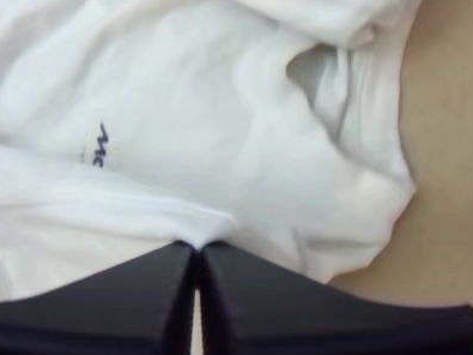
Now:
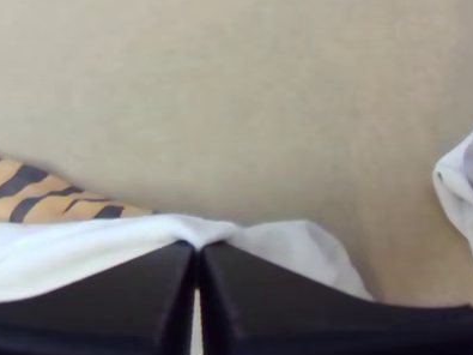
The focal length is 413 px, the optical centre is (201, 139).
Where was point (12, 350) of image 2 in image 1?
on the gripper
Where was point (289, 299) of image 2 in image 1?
on the gripper
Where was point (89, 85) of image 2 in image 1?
out of view
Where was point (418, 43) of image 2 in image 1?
out of view
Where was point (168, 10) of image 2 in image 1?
out of view
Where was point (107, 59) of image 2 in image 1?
out of view
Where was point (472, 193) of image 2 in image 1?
out of view
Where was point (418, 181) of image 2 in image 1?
out of view
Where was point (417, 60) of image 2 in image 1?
out of view
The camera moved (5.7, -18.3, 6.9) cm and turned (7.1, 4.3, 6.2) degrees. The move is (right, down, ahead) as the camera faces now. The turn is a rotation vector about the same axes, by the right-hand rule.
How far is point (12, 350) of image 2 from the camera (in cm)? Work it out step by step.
In image 1: it moves with the camera, so can't triangulate
Depth: about 3.6 cm
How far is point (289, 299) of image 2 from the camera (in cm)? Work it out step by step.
In image 1: it moves with the camera, so can't triangulate
Depth: about 5.6 cm
